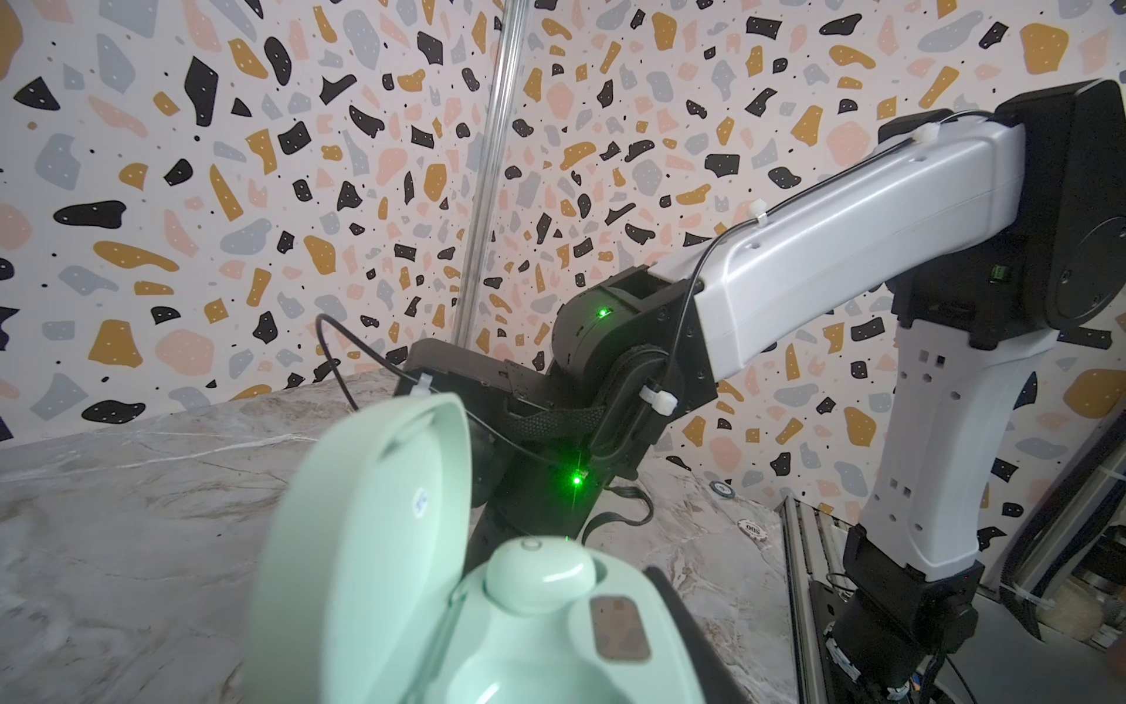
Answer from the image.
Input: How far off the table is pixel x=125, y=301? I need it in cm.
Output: 12.2 centimeters
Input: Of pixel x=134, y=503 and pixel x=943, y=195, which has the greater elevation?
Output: Pixel x=943, y=195
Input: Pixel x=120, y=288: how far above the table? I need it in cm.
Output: 13.5 centimeters
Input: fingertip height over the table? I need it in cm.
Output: 22.6 centimeters
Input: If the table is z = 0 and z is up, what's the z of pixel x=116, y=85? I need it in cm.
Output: 31.8 centimeters
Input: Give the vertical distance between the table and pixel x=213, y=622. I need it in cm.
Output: 0.0 centimeters
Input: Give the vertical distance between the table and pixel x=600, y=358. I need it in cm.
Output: 25.5 centimeters
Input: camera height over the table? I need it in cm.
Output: 30.2 centimeters
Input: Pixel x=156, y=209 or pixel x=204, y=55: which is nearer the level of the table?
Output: Pixel x=156, y=209
